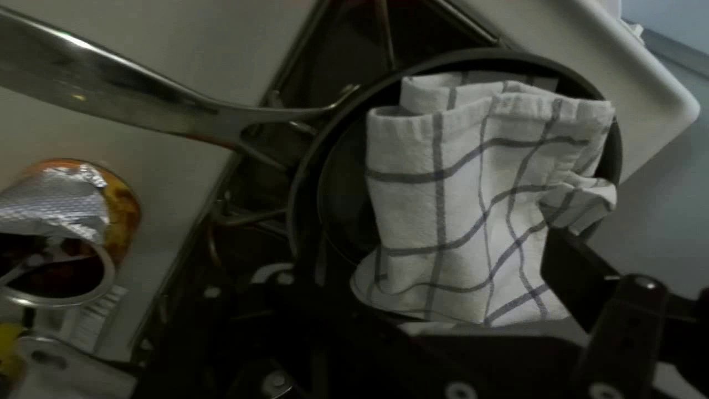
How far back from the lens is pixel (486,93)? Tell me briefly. Close to 185 mm.
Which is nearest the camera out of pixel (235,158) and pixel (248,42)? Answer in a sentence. Pretty sure it's pixel (248,42).
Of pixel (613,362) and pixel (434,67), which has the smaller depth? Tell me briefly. Looks like pixel (613,362).
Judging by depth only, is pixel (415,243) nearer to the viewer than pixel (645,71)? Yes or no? yes
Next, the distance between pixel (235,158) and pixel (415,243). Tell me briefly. 159 mm
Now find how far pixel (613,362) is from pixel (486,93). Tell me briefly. Looks like 135 mm.
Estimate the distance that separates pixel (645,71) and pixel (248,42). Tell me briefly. roughly 269 mm
